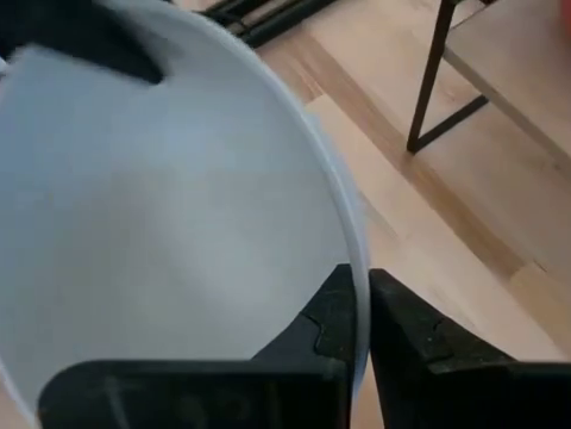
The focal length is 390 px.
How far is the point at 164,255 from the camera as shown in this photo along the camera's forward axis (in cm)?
17.0

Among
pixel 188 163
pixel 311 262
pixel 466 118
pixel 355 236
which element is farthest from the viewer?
pixel 466 118

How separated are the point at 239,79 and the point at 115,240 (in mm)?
89

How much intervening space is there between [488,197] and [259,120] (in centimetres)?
30.4

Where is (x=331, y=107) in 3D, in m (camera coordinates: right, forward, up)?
(0.051, 0.425, 0.117)

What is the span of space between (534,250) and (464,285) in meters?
0.074

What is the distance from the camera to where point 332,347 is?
0.203ft

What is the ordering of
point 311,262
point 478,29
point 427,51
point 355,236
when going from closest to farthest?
point 355,236 < point 311,262 < point 478,29 < point 427,51

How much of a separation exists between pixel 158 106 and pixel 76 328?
0.093 m

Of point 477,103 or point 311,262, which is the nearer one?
point 311,262

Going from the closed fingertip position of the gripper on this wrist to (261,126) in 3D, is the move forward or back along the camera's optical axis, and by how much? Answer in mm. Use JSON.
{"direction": "forward", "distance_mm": 25}

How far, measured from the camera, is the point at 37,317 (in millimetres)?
160

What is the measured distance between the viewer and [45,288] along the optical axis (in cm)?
16.3

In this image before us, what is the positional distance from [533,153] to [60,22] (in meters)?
0.398

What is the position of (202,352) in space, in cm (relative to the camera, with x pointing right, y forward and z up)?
(-3.2, 15.7, -5.5)

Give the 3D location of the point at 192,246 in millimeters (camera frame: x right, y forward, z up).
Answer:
(-38, 166, -13)

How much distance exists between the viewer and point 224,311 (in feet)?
0.527

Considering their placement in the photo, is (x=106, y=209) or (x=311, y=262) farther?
(x=106, y=209)

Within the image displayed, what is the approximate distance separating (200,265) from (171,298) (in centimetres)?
1.8

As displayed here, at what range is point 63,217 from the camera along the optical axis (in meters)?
0.165

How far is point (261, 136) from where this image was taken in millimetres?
134

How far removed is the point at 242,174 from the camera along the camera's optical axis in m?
0.147

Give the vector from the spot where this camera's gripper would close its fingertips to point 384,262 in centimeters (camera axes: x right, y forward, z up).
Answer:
(7.0, 24.4, -2.5)

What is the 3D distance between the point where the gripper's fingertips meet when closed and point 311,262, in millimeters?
31

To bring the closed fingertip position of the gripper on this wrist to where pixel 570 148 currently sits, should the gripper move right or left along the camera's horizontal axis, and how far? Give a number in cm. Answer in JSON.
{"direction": "right", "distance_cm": 14.6}

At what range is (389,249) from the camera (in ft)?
1.163

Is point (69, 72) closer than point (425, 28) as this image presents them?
Yes
